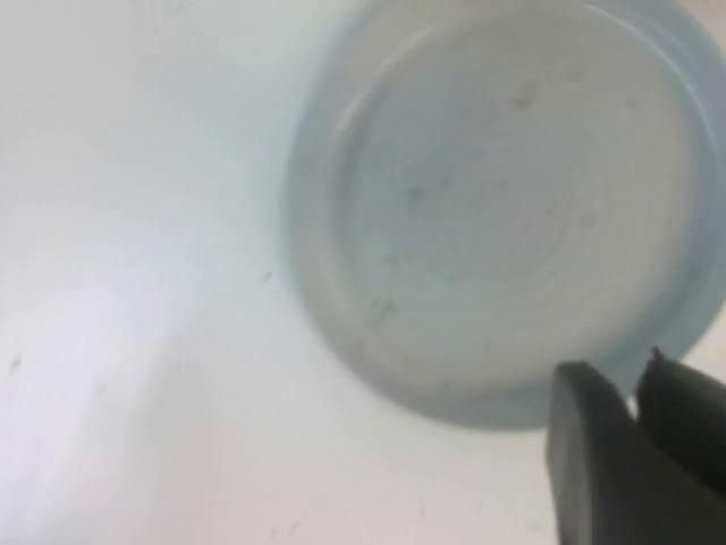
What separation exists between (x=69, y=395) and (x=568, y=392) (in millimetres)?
373

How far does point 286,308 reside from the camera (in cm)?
34.0

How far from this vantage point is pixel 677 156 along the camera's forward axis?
0.260 meters

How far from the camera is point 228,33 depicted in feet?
1.255

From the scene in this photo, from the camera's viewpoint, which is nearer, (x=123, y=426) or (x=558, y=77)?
(x=558, y=77)

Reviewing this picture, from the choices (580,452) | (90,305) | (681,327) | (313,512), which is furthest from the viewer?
(90,305)

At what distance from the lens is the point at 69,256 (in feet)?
1.407

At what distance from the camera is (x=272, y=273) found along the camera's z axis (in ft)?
1.137

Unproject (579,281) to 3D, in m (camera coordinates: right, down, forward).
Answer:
(0.089, 0.000, 0.271)

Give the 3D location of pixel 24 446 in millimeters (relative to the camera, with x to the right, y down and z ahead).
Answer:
(-205, 104, 431)

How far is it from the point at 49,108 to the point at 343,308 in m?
0.269

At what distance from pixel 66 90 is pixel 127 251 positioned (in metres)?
0.127

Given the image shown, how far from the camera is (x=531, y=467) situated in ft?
0.883

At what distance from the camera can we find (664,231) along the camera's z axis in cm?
26.0

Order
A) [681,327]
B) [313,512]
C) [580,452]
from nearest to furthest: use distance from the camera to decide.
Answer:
[580,452]
[681,327]
[313,512]

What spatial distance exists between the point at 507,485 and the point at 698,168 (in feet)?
0.461

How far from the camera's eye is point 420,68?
1.048 feet

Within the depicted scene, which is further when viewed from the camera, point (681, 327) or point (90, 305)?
point (90, 305)

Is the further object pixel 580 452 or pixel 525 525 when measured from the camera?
pixel 525 525

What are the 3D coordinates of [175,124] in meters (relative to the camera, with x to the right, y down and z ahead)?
(-0.102, -0.089, 0.395)

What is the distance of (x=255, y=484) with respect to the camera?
33.7 centimetres

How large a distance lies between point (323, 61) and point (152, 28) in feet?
0.429

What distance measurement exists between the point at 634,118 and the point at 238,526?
0.257 m
